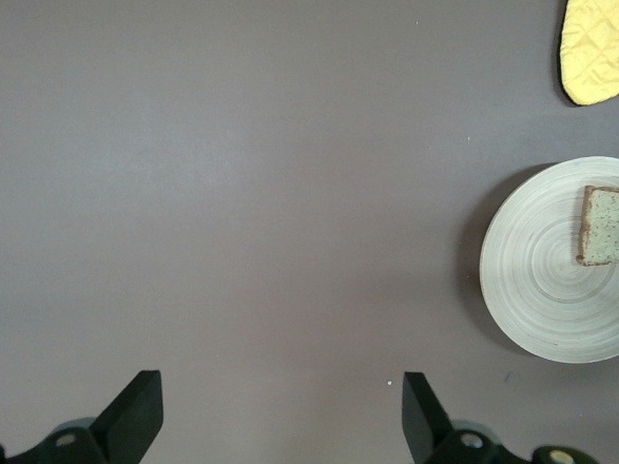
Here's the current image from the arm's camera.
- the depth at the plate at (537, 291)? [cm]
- Approximately 60 cm.
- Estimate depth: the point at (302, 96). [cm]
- Approximately 59 cm.
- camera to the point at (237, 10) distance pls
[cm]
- Approximately 58 cm.
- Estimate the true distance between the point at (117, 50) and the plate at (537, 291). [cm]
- Approximately 71 cm.
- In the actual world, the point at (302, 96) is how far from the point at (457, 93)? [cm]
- Approximately 22 cm.
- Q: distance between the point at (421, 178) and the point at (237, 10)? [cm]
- Approximately 36 cm.
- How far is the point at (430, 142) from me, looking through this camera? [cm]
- Approximately 60 cm.
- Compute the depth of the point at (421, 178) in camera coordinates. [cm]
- Approximately 60 cm.
